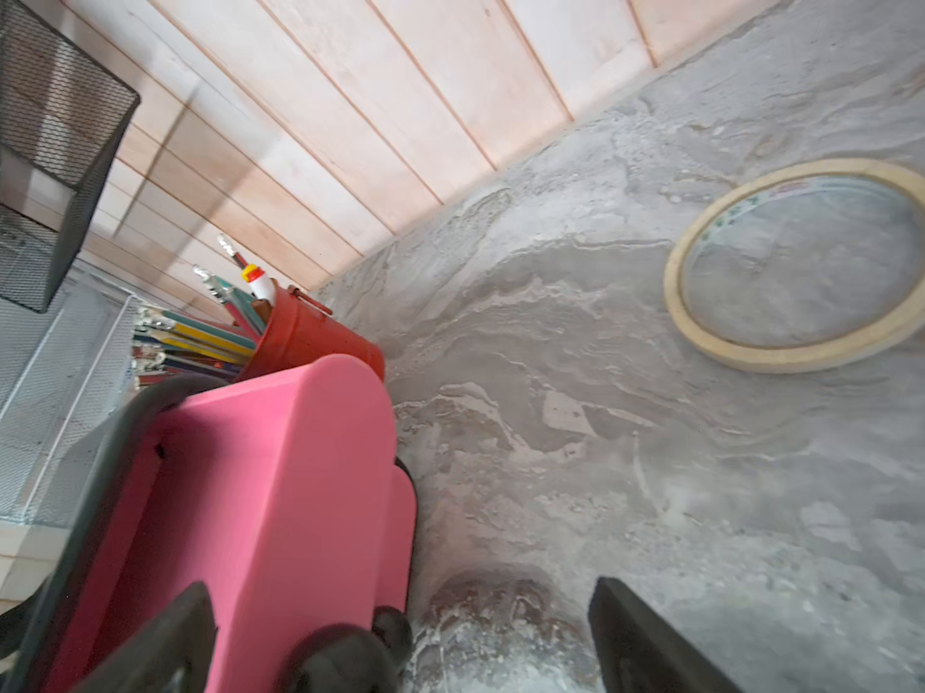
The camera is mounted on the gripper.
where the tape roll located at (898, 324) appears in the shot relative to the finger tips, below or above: Above.
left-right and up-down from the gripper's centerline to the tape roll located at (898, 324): Right: 17.0 cm, up: 3.5 cm.
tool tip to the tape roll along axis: 7.5 cm.
